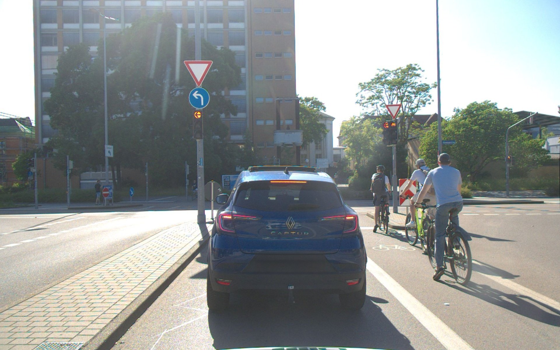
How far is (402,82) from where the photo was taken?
213ft

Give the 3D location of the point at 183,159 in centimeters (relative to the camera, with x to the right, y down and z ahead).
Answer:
(-1125, -134, 5268)

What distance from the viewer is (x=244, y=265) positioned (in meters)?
4.77

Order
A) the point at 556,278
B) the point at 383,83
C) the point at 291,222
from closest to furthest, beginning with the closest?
the point at 291,222 < the point at 556,278 < the point at 383,83

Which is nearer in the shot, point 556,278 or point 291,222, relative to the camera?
point 291,222

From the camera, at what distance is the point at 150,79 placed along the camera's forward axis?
1965 inches

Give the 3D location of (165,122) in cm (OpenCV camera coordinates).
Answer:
(-1361, -535, 5370)

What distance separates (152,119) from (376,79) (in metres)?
32.0

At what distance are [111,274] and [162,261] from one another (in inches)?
45.1

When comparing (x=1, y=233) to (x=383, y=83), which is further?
(x=383, y=83)

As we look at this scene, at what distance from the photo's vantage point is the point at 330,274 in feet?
15.7

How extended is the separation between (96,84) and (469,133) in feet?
122

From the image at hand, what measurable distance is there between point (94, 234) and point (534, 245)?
10863mm

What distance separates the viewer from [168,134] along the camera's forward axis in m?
52.5

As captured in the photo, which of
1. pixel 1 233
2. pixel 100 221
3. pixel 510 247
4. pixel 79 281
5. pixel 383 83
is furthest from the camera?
pixel 383 83

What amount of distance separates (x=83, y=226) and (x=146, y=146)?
115 feet

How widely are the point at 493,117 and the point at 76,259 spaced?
41709mm

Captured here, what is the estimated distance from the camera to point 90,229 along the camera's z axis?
14.3 metres

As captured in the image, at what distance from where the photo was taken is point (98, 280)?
6.25 m

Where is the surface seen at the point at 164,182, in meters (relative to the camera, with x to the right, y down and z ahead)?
(-15.98, 1.27, 62.89)

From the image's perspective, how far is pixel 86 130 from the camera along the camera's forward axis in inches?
2142

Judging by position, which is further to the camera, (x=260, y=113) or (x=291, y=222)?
(x=260, y=113)

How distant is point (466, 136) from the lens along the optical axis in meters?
42.3
